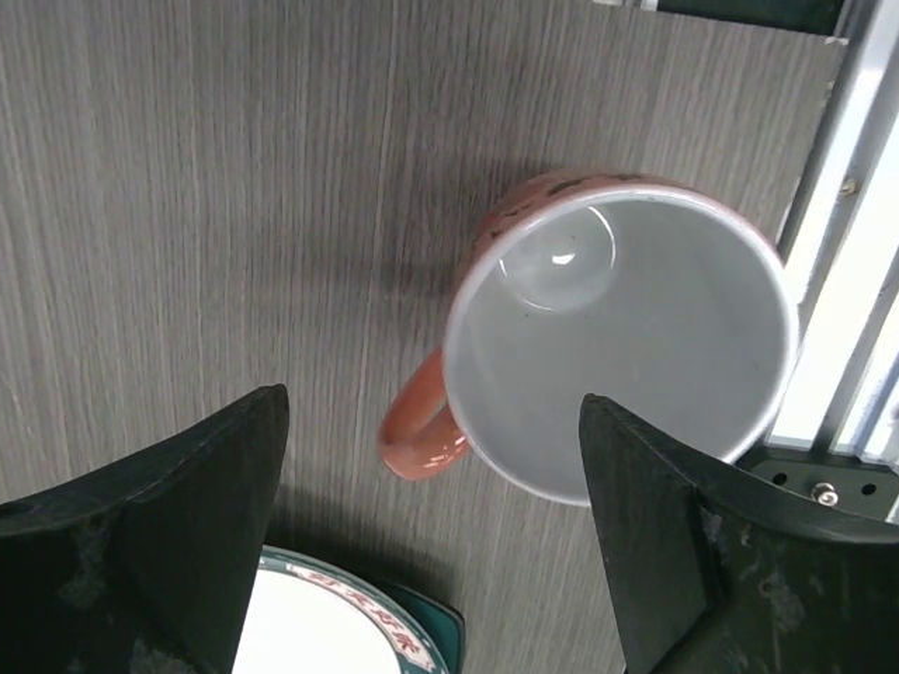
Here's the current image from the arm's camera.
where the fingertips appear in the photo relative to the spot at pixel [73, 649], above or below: above
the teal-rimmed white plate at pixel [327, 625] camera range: 28.9 cm
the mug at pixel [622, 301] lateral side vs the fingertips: right
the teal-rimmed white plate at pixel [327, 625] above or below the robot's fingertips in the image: below
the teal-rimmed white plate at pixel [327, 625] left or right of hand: left
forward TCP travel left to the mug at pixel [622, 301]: 7.1 cm
